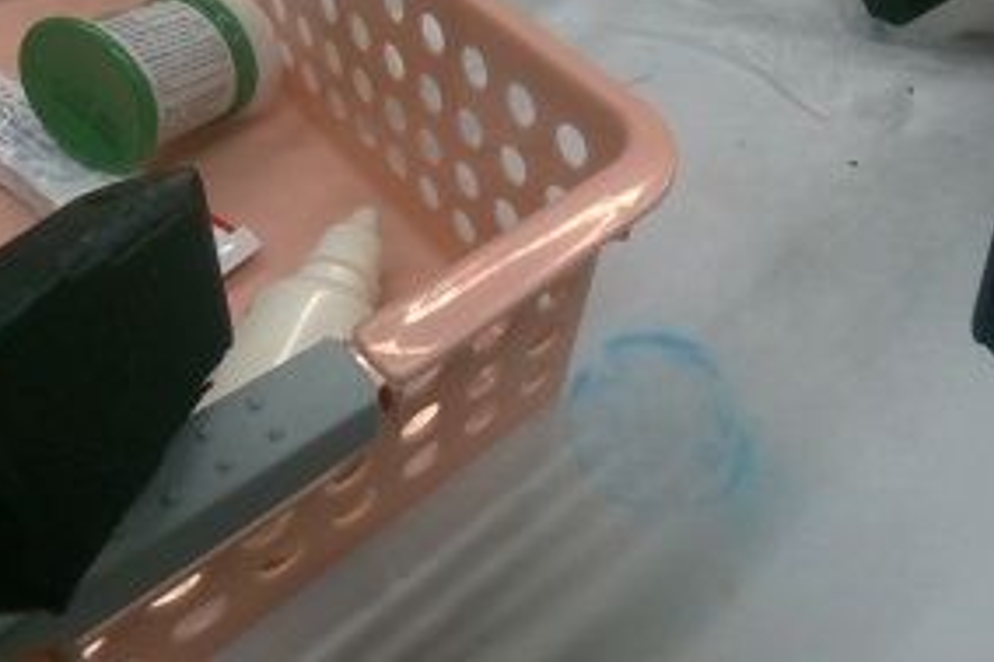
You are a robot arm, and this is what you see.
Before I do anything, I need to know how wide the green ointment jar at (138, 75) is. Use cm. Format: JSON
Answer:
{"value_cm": 3.3}
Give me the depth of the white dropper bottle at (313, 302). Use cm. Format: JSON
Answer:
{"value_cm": 16.2}
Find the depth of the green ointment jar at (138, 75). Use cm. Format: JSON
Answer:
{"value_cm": 18.4}
